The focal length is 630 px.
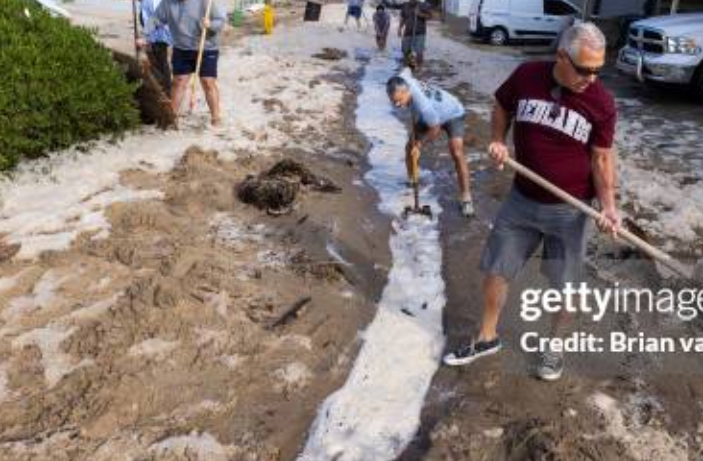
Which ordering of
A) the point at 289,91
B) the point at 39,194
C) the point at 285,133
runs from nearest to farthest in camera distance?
the point at 39,194 < the point at 285,133 < the point at 289,91

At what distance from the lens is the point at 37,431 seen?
3.00 meters

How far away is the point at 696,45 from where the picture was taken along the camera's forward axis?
942 centimetres

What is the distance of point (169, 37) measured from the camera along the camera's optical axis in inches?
292

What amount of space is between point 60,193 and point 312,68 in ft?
27.1

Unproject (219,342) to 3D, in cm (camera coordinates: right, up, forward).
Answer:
(-74, -63, 369)

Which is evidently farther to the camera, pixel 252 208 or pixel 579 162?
pixel 252 208

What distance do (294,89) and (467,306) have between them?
23.5ft

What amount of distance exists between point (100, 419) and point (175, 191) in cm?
285

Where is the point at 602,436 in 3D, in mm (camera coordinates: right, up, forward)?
(1190, -973, 2998)

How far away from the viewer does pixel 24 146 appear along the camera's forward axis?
537 cm

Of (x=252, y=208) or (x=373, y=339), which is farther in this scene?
(x=252, y=208)

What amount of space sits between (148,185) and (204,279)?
1859 millimetres

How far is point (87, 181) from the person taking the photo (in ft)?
18.5

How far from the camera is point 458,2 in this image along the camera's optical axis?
36.8 m

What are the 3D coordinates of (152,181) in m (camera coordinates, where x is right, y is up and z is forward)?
(-1.79, 0.46, 5.85)

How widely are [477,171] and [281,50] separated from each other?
9.25 m

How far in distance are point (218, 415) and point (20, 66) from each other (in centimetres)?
382

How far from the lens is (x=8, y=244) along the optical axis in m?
4.48

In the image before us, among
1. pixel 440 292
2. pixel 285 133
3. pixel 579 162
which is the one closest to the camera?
pixel 579 162

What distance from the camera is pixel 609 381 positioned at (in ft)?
11.4

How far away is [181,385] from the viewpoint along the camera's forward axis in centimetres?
335
